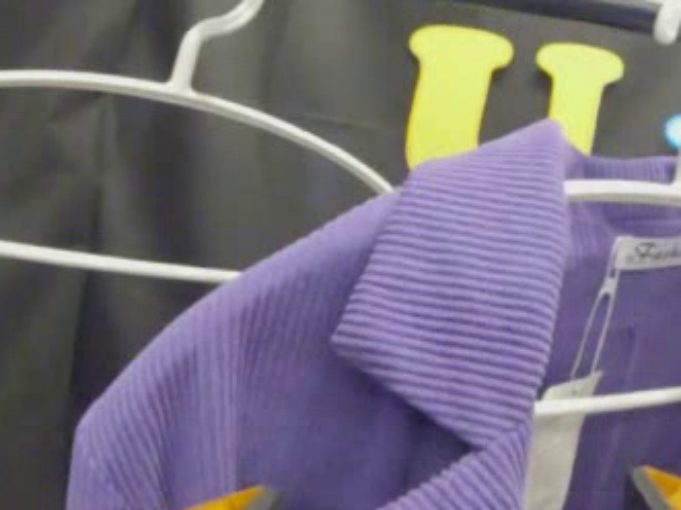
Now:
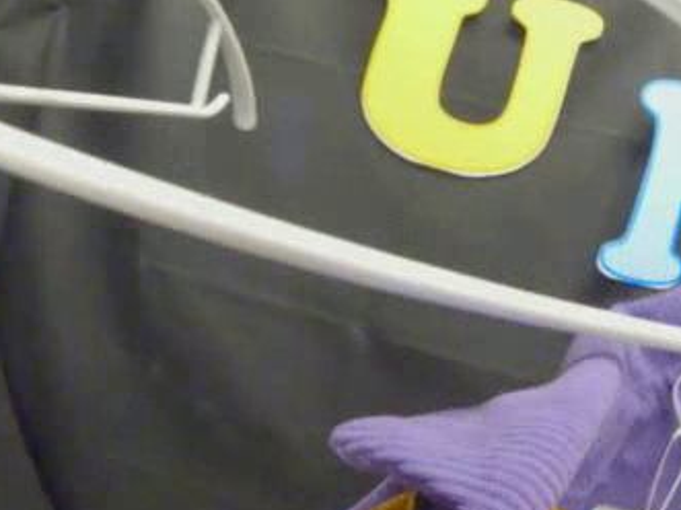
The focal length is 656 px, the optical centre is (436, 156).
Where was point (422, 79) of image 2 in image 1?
[460, 134]
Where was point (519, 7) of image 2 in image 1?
[543, 56]
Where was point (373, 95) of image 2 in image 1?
[416, 154]
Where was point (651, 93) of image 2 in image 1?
[673, 127]
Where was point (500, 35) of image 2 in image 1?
[528, 86]
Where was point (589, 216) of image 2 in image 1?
hidden
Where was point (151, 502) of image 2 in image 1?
out of view
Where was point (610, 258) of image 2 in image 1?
hidden
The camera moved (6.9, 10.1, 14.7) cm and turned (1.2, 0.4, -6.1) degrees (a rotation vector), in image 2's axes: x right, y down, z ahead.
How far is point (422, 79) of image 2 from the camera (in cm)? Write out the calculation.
Match in image 1: (460, 134)
Lens distortion: too large to triangulate
Depth ~ 95.2 cm
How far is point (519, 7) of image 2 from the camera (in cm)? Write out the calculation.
Match in image 1: (543, 56)
Lens distortion: too large to triangulate
Depth ~ 95.4 cm
